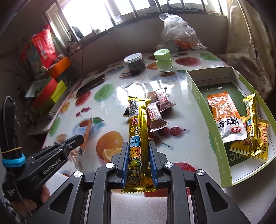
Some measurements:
Camera-wise, the green-walled white box at [205, 110] or the surface at [110, 164], which is closer?
=> Looks like the surface at [110, 164].
Distance of the long gold snack bar at [138, 136] from the lens?
=> 11.3 cm, roughly.
Camera distance of the white lid at [133, 57]?
=> Around 33.6 cm.
I want the one farther from the camera, the orange-and-white packet at [224, 117] or the green-lidded jar at [163, 60].
=> I think the green-lidded jar.
Tell me how far into the scene the surface at [146, 130] sits, measured from the camera.
=> It's 12.0 cm away.
